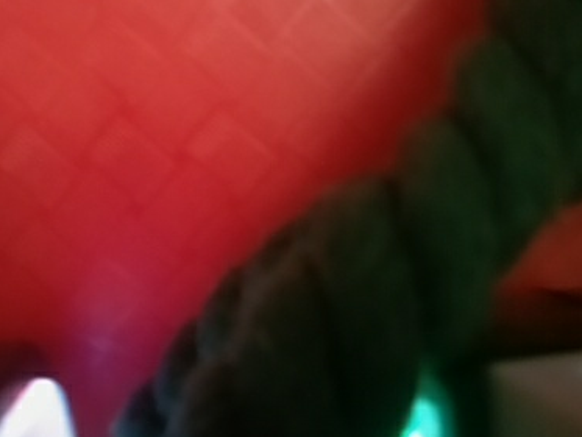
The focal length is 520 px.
[INFO] measured depth of the surface at [439, 2]: 6.5 centimetres
[INFO] distance camera to the surface at [144, 142]: 6.3 centimetres
[INFO] the surface at [389, 120] camera distance: 6.7 centimetres
[INFO] depth to the surface at [86, 253]: 6.5 centimetres
[INFO] range to the surface at [46, 262]: 6.5 centimetres
[INFO] measured depth of the surface at [44, 227]: 6.4 centimetres
[INFO] depth of the surface at [262, 147]: 6.6 centimetres
